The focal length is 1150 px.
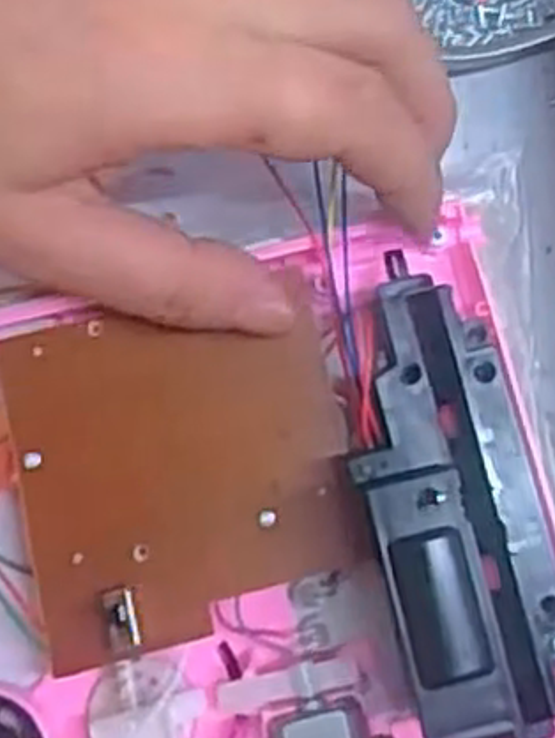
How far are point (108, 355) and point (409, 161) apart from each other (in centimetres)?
8.3

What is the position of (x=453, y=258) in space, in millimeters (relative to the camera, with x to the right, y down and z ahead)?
(42, -26, 271)

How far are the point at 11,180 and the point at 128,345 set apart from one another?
2.17 inches

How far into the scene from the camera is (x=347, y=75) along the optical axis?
0.23 meters

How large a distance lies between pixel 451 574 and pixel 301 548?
4.3 cm

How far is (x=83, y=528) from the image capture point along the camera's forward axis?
0.874 ft

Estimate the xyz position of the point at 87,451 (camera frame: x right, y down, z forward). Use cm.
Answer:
(-4.2, 1.7, 26.7)

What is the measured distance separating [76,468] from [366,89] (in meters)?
0.11

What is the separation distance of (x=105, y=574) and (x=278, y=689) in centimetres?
4.5

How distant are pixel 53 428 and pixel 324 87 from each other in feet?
0.33

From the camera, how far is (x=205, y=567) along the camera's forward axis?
0.26m

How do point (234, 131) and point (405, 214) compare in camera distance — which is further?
point (405, 214)

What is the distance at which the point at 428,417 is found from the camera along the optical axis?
0.26 meters

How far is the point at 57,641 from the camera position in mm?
265

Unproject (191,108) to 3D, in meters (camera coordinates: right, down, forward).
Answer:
(-0.017, -0.050, 0.218)

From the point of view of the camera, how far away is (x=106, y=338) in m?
0.27

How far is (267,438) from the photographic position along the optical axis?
0.871 ft

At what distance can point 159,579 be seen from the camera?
264 millimetres

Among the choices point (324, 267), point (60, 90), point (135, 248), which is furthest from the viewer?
point (324, 267)

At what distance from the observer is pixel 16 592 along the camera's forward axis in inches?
10.83

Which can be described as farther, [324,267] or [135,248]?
[324,267]

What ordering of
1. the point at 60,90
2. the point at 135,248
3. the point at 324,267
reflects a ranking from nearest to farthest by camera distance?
the point at 60,90 < the point at 135,248 < the point at 324,267

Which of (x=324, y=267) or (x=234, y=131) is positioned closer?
(x=234, y=131)
